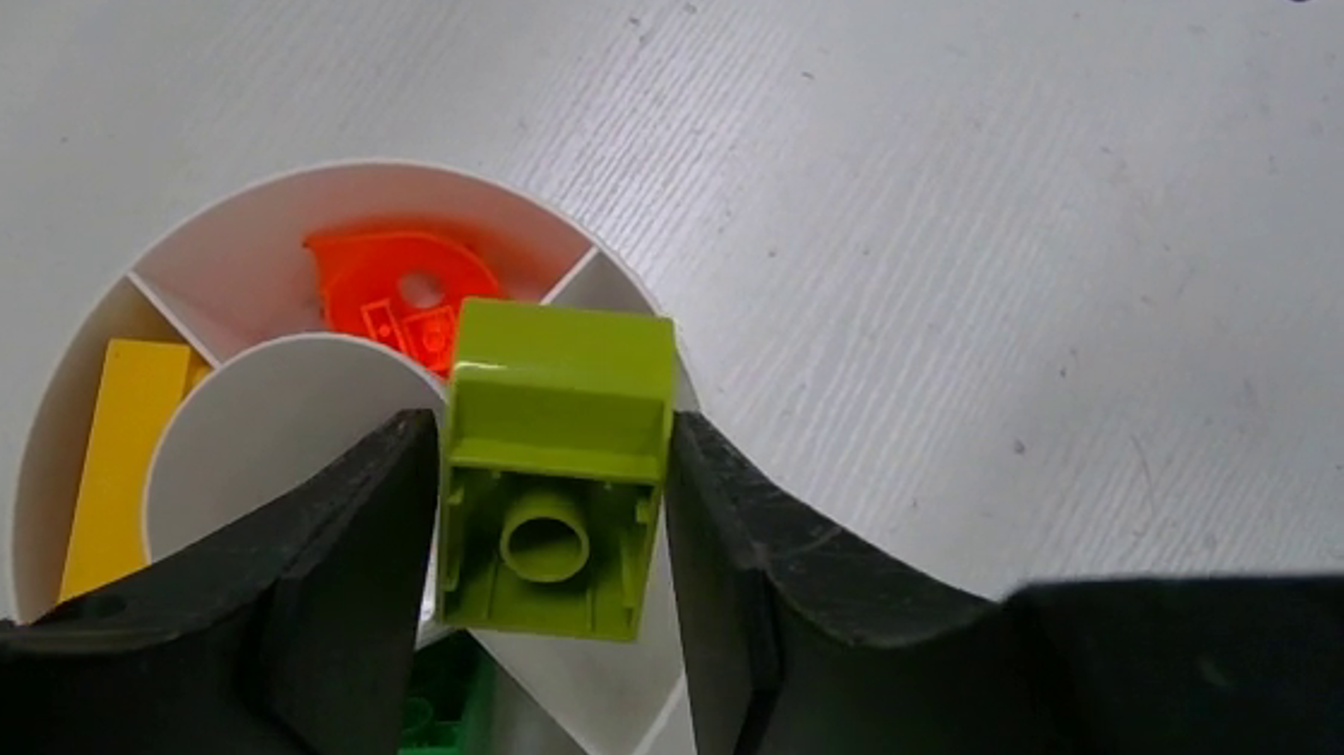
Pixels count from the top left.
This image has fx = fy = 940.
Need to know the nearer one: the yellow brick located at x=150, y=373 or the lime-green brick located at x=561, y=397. The lime-green brick.
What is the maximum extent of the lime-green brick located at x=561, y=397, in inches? 2.0 inches.
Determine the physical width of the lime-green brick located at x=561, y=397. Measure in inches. 1.2 inches.
